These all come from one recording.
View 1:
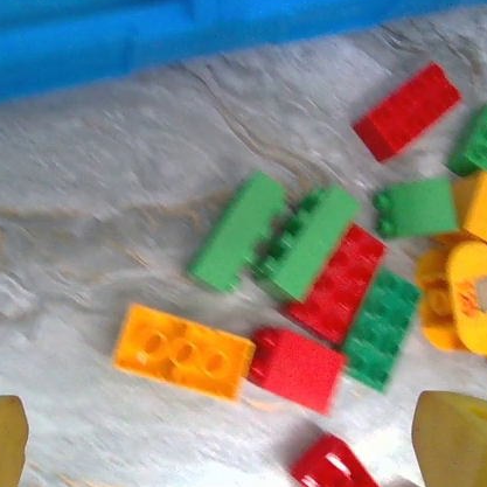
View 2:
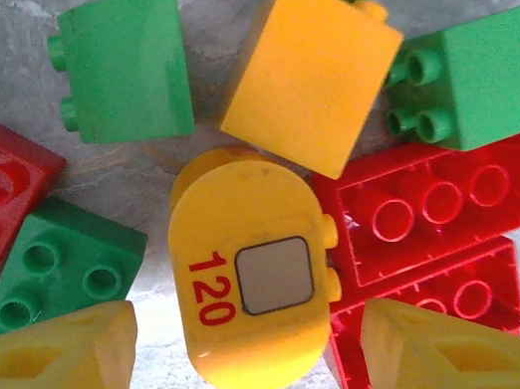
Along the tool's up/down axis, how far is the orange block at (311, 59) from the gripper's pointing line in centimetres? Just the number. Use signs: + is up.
+5.7
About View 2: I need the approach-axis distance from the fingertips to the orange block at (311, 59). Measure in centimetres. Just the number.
2.3
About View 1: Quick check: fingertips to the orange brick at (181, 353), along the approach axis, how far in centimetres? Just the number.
11.3
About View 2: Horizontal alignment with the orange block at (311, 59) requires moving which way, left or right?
right
